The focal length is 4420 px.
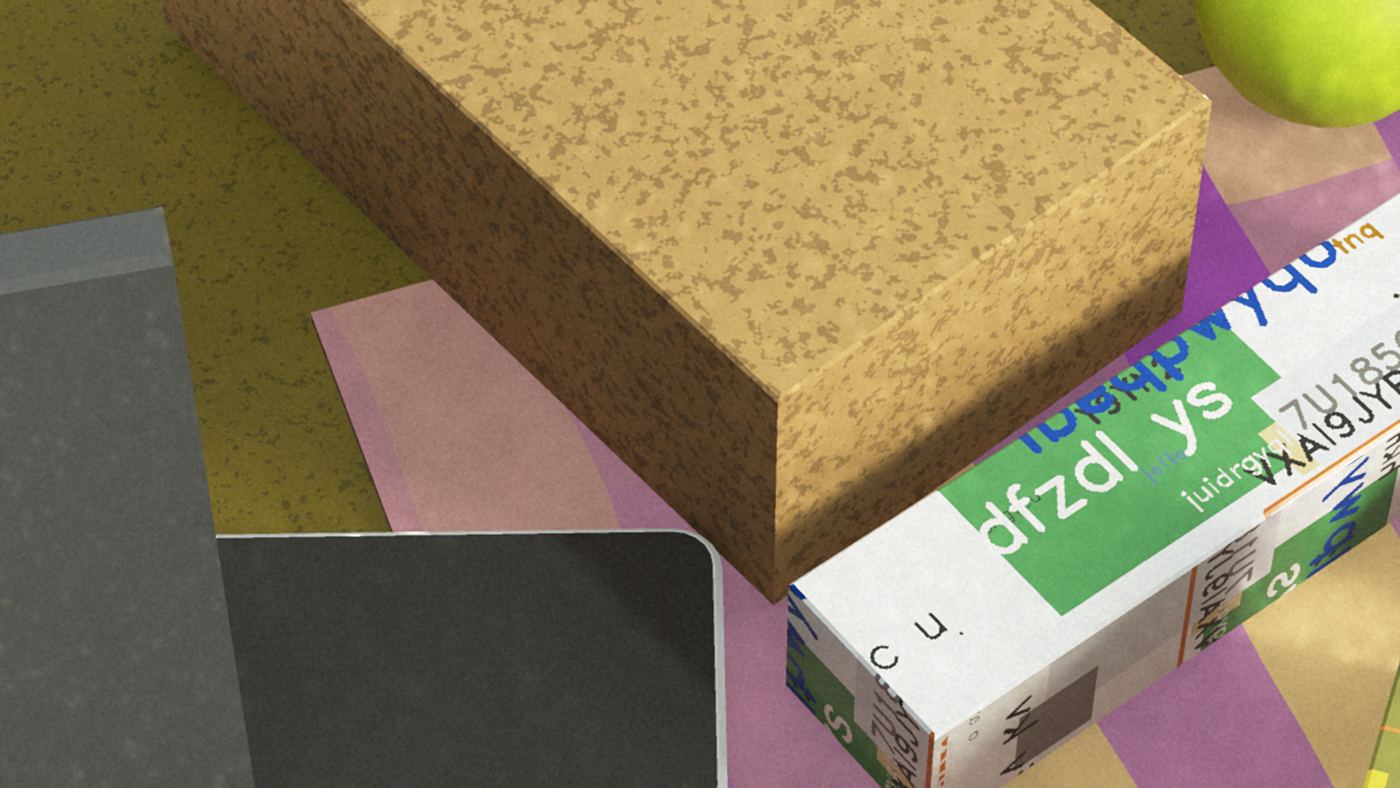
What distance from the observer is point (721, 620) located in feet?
3.05

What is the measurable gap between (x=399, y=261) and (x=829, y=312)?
5.59 inches

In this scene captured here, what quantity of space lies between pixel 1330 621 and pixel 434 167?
21.5 cm

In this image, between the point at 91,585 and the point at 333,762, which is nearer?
the point at 91,585

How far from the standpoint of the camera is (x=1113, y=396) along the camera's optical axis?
3.033ft

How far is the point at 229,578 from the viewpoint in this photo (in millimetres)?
934

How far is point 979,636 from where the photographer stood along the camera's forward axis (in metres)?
0.89

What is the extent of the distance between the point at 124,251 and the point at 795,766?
47.5cm

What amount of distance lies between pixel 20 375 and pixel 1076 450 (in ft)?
1.56

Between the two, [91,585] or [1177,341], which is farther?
[1177,341]

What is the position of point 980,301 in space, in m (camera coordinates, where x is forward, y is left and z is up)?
(0.914, -0.058, 0.019)

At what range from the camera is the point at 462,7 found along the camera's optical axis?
943mm

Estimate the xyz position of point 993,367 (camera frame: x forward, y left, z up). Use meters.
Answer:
(0.938, -0.062, 0.006)

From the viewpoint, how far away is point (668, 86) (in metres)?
0.93

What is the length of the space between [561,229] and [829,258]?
58 mm

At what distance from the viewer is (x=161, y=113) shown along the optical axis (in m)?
1.02

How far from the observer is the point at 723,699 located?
91.7 centimetres

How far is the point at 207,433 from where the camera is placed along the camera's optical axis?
97.0 cm

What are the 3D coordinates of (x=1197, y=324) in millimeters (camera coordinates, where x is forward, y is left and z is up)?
(936, -105, 15)

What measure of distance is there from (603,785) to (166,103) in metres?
0.22
